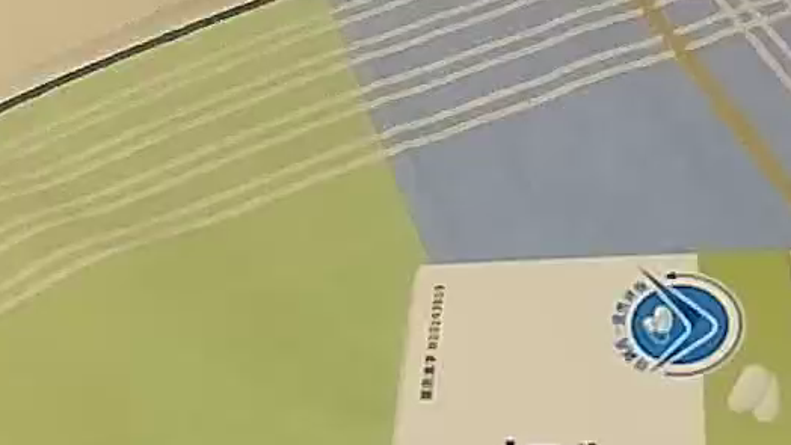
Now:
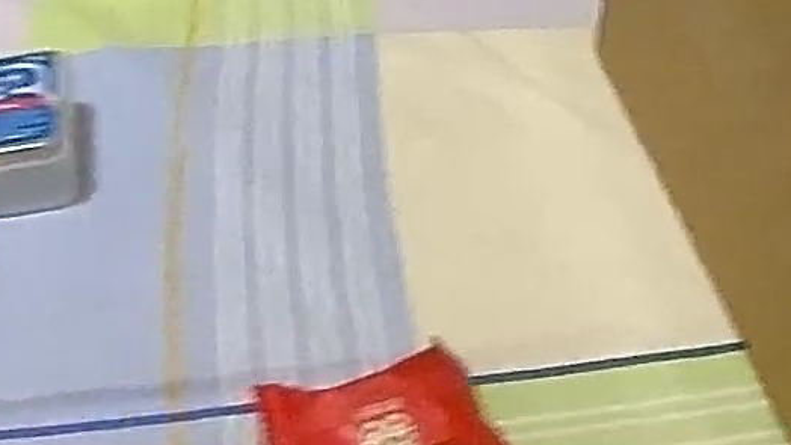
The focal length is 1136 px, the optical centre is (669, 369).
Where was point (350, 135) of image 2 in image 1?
out of view
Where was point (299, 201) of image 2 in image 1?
out of view
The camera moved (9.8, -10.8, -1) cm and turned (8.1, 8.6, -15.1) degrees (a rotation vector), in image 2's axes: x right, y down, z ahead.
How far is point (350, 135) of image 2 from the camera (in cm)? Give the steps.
Match in image 1: out of view, so can't triangulate
Estimated depth ≈ 38.1 cm
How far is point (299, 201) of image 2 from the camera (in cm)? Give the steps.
Match in image 1: out of view, so can't triangulate
Estimated depth ≈ 35.6 cm
